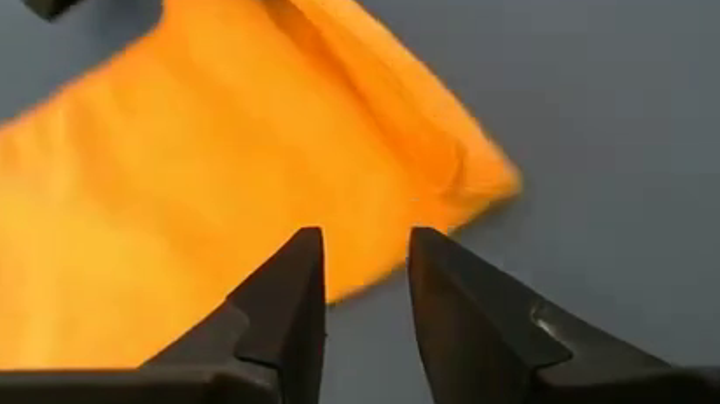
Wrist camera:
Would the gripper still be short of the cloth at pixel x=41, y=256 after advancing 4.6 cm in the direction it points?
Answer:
Yes
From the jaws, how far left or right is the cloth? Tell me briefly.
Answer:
Approximately 12.6 cm to the left.
